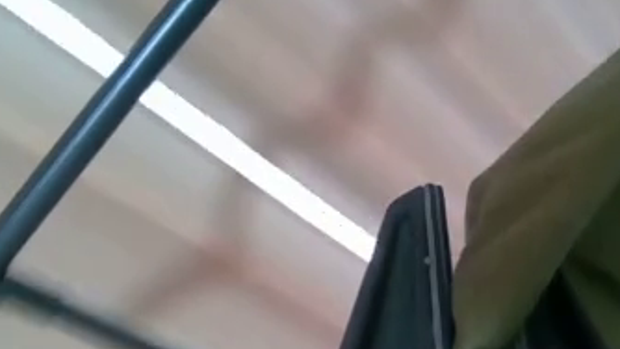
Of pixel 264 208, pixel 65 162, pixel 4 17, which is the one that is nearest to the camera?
pixel 65 162

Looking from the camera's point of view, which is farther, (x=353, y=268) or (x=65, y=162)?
(x=353, y=268)

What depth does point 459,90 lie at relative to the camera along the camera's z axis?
76.9cm

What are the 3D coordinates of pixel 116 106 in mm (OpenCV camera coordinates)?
(-115, -40, 397)

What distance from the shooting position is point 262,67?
0.692m

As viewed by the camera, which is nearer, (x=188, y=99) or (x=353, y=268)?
(x=188, y=99)

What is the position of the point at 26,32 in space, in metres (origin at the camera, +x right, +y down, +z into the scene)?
(-0.245, -0.123, 0.593)

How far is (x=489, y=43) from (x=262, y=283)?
420 mm

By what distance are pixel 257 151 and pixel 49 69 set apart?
203 mm

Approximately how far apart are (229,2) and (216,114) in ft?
0.384

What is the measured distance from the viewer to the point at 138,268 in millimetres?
716

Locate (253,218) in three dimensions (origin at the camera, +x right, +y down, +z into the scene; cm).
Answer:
(-6.4, 5.1, 72.1)

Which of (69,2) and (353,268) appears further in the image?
(353,268)

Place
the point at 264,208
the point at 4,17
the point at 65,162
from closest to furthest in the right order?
the point at 65,162 → the point at 4,17 → the point at 264,208

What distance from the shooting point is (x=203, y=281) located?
760mm

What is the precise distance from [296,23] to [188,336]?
0.383 m

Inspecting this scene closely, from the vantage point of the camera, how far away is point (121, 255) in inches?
27.82

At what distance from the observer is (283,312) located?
82.4 centimetres

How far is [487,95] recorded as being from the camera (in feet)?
2.570

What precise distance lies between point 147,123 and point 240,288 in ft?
0.832

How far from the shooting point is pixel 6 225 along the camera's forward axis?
0.406m

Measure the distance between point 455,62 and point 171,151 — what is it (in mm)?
353

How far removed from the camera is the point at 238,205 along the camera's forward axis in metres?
0.708
